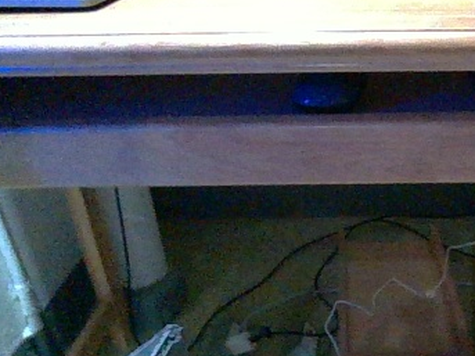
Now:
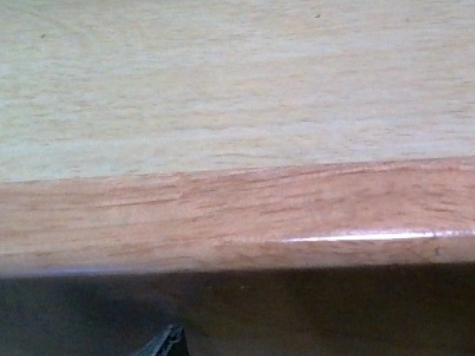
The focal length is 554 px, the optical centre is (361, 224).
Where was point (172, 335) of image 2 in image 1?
on the gripper
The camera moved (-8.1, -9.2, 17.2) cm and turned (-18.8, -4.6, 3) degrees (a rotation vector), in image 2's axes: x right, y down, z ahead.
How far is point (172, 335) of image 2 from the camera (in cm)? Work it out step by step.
Same point in image 1: it moves with the camera, so can't triangulate
Depth ≈ 9.3 cm
